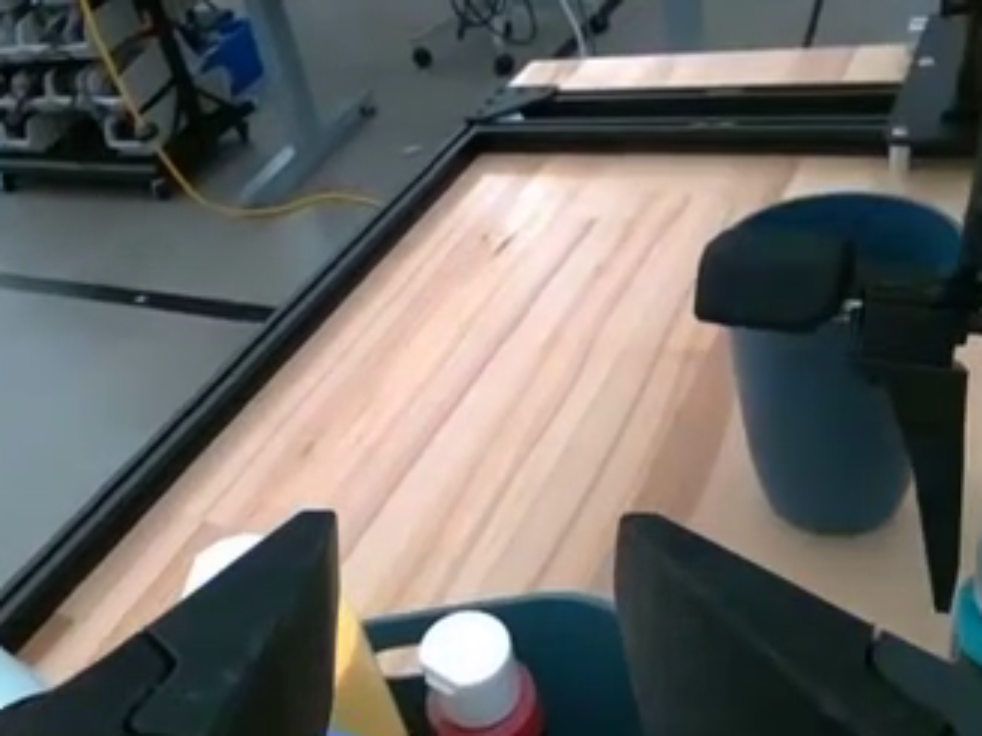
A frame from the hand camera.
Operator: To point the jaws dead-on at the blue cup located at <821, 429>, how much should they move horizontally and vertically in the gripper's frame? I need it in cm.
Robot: Right 15.2 centimeters, down 8.3 centimeters.
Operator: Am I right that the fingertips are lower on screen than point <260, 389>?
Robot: Yes.
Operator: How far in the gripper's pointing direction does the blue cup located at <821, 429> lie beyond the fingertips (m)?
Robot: 0.245 meters.
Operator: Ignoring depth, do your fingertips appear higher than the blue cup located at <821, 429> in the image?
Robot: No.
